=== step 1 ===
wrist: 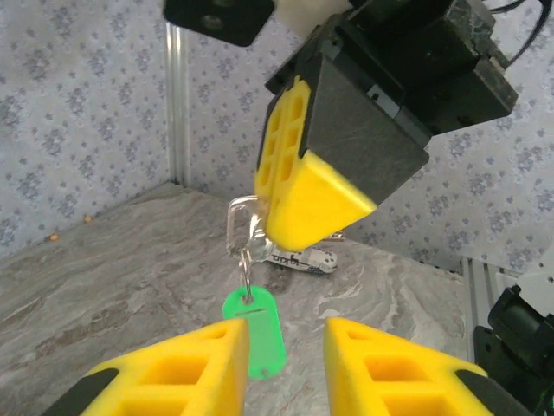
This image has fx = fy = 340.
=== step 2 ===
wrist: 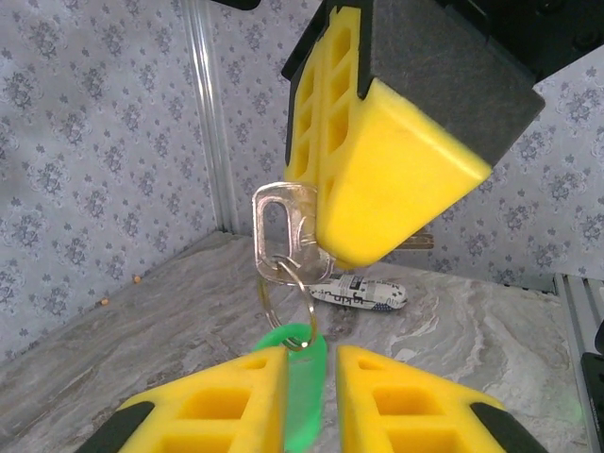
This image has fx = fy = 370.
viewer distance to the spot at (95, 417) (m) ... 0.438
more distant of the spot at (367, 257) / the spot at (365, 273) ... spot at (365, 273)
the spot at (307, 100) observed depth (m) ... 0.109
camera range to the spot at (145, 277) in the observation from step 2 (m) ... 0.735
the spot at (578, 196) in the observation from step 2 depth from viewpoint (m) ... 0.605
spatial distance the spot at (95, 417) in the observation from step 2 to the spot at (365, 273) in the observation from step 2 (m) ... 0.468
